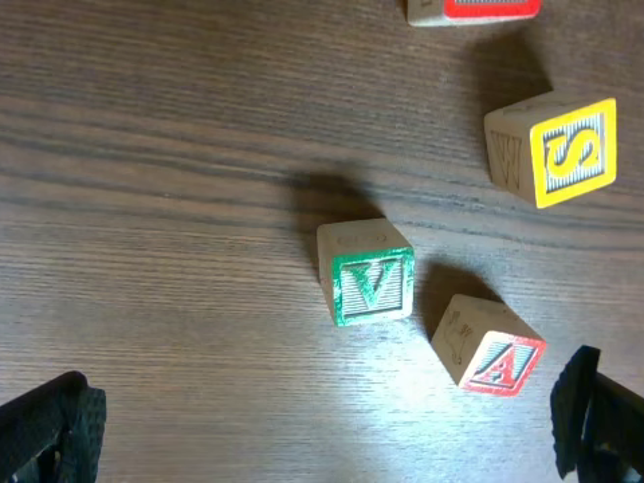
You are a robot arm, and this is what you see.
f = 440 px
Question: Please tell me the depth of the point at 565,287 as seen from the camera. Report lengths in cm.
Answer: 21.2 cm

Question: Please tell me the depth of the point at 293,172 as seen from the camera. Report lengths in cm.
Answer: 16.7 cm

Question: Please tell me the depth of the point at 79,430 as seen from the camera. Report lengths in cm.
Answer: 8.4 cm

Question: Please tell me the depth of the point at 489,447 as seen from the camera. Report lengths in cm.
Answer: 24.8 cm

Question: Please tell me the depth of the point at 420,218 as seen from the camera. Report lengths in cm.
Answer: 18.4 cm

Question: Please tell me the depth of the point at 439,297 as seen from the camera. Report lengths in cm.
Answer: 20.1 cm

